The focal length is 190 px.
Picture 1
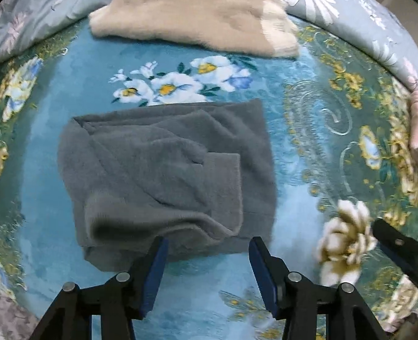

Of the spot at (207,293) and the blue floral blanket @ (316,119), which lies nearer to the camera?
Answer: The spot at (207,293).
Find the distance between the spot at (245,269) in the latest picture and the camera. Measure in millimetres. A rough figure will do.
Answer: 254mm.
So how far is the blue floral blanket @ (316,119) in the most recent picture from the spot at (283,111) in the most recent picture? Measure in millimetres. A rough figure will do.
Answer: 72mm.
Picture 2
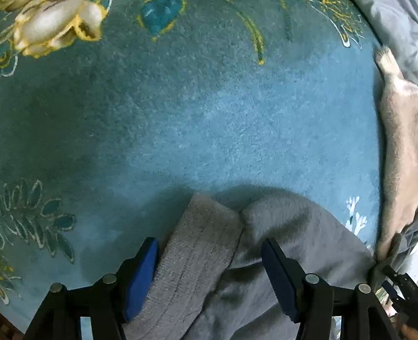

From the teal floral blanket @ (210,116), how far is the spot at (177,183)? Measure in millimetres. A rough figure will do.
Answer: 57mm.
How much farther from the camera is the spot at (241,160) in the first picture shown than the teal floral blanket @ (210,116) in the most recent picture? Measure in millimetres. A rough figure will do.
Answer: 124mm.
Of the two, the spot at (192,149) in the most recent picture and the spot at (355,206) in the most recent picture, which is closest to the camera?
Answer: The spot at (192,149) in the most recent picture.
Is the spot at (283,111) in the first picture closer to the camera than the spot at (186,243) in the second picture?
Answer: No.
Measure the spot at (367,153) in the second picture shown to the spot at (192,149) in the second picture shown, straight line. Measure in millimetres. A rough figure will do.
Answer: 246mm.
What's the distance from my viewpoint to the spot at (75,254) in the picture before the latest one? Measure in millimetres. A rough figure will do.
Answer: 243mm.
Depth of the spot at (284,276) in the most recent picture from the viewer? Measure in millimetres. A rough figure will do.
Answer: 75mm.
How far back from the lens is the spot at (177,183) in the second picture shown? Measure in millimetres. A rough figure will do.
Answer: 147mm.
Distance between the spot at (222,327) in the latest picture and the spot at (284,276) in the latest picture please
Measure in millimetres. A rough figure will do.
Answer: 79mm.
